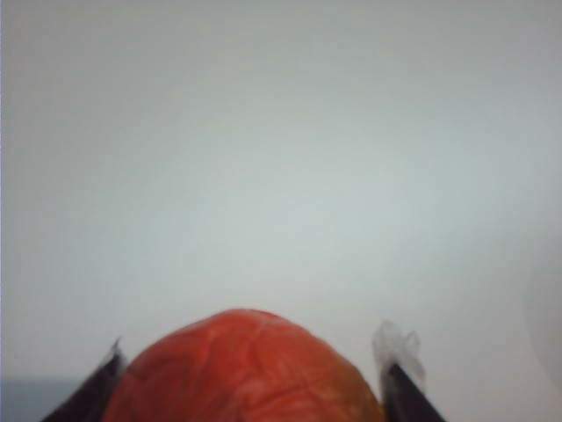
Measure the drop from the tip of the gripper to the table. 5 cm
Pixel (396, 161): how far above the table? 0 cm
